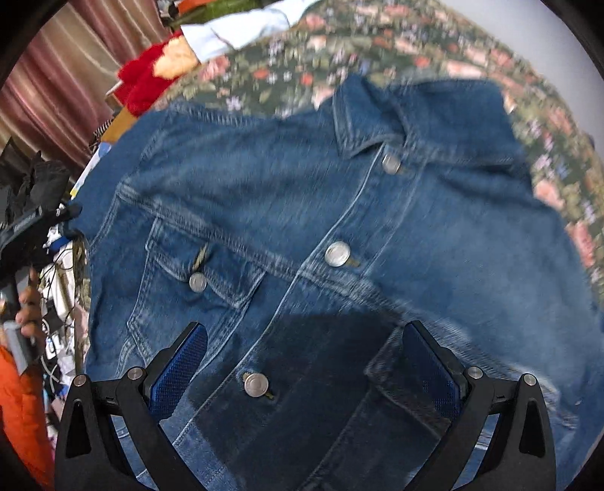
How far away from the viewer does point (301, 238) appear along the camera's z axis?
0.174 metres

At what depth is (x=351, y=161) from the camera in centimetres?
19.2

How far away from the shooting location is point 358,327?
5.09 inches

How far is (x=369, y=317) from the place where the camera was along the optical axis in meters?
0.130

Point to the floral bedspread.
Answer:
(378, 45)

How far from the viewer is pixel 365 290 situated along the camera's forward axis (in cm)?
13.8

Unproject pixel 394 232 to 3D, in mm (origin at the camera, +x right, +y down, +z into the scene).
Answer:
(64, -15, 156)

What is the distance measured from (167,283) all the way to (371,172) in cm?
21.3

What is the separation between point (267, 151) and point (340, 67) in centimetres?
17.0

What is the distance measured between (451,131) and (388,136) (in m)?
0.059

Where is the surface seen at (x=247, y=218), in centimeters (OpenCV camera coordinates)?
(-4.9, -3.1, 19.4)

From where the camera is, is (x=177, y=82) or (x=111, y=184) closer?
(x=111, y=184)

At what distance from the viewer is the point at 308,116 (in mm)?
199

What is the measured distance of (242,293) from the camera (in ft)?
0.565

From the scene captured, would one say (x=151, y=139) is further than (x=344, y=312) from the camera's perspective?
Yes

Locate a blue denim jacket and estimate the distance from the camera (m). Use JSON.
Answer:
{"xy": [340, 212], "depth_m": 0.178}

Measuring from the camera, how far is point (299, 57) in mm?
238

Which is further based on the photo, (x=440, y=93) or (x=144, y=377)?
(x=440, y=93)

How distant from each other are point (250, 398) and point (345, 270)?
10.4 cm
